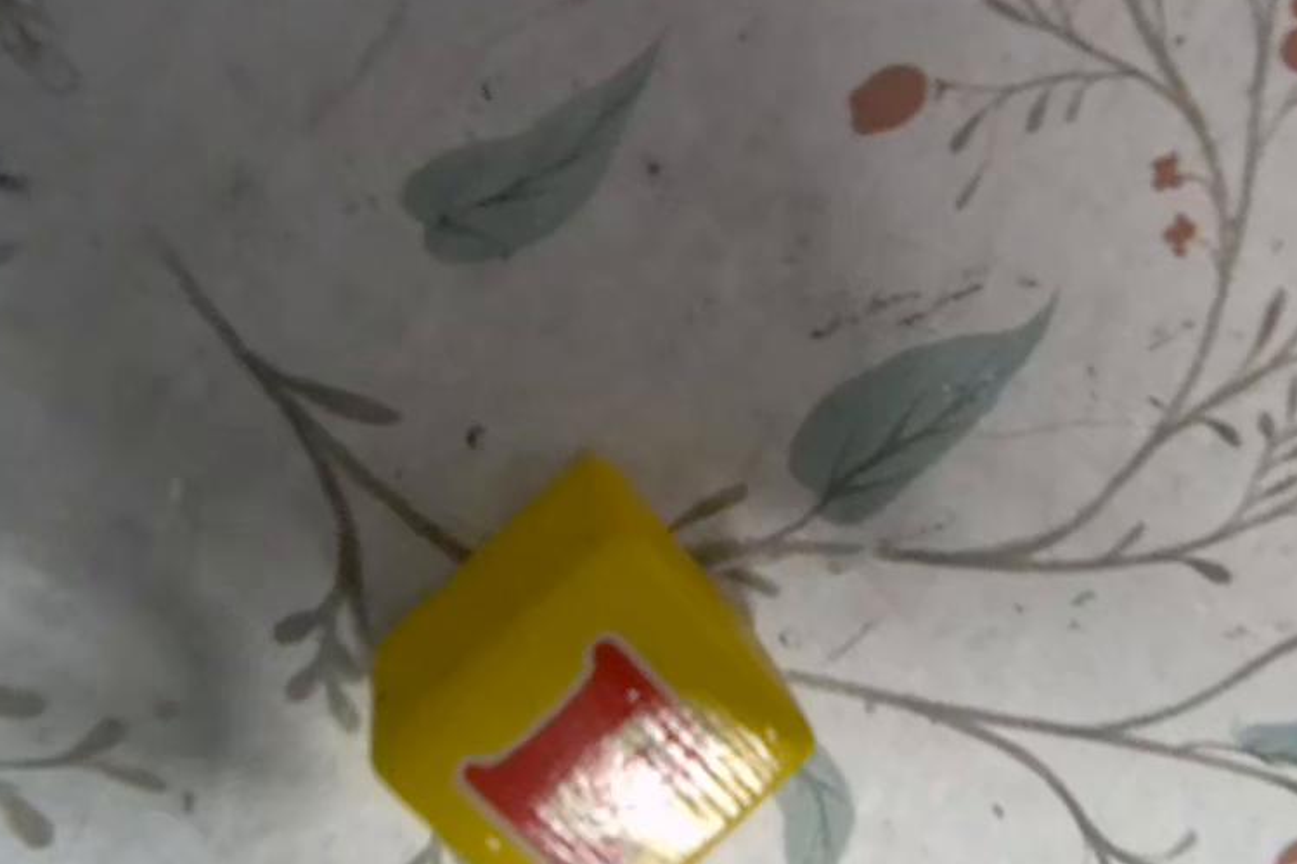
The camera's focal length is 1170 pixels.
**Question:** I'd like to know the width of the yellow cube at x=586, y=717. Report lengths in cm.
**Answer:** I'd say 3.0 cm.

